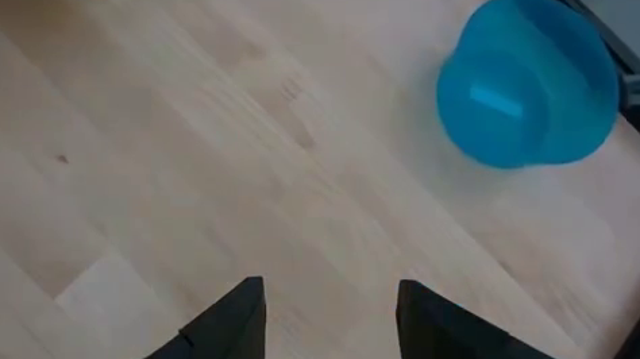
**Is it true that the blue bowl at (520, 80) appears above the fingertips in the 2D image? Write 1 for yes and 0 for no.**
1

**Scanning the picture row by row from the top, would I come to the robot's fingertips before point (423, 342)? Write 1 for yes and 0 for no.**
1

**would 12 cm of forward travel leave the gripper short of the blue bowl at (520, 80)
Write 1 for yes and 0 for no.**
1

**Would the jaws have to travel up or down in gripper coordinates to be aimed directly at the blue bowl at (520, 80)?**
Up

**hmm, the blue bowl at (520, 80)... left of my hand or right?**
Right

